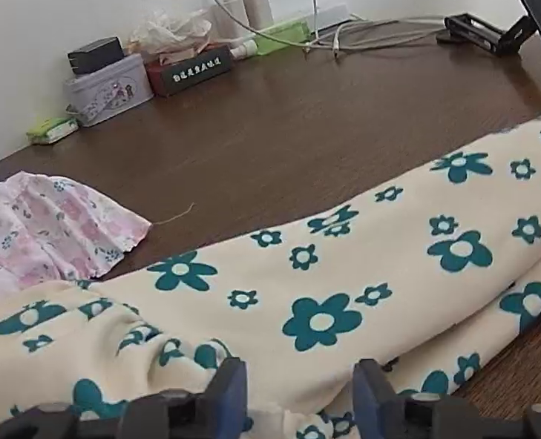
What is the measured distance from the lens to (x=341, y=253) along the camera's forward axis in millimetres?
230

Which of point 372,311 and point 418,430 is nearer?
point 418,430

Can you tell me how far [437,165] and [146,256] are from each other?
0.194 m

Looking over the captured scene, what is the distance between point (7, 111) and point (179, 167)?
0.369 metres

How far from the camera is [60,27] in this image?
2.263 feet

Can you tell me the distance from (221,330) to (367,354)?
0.056 m

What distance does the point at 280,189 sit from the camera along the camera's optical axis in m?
0.385

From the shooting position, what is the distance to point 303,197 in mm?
367

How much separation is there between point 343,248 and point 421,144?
7.53 inches

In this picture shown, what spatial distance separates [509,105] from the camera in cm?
41.8

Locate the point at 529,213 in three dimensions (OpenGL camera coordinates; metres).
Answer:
(0.116, 0.003, -0.230)

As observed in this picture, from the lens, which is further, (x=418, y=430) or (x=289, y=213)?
(x=289, y=213)

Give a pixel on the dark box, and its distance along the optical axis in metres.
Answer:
(193,69), 0.709 metres

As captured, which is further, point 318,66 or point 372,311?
point 318,66

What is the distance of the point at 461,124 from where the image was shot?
0.407 m

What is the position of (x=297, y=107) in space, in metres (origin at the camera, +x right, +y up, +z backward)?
(0.025, 0.109, -0.528)

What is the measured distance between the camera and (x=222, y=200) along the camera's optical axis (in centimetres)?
39.5

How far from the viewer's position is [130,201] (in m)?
0.437
